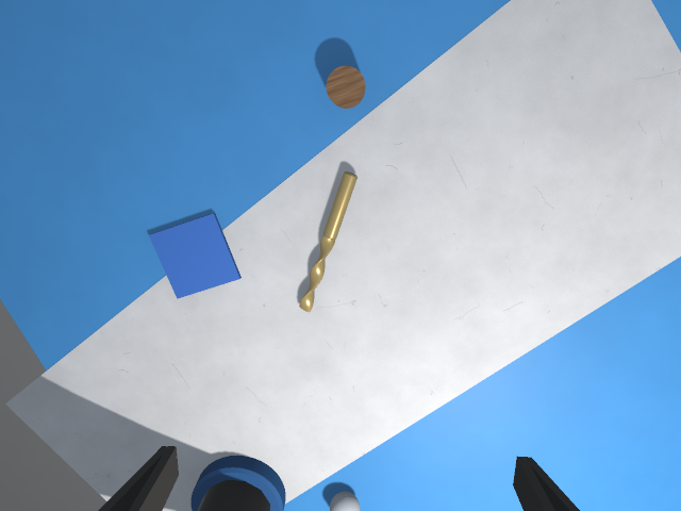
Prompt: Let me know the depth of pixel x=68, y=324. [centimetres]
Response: 43cm

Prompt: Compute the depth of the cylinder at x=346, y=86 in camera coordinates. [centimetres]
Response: 35cm

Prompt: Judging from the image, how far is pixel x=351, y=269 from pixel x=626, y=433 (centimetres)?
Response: 30cm

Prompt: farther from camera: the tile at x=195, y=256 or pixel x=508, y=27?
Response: the tile at x=195, y=256

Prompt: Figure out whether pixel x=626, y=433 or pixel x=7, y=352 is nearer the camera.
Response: pixel x=626, y=433

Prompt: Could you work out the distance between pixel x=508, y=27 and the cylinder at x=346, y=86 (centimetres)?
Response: 13cm

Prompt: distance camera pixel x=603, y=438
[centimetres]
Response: 44cm

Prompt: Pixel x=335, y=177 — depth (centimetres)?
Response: 38cm

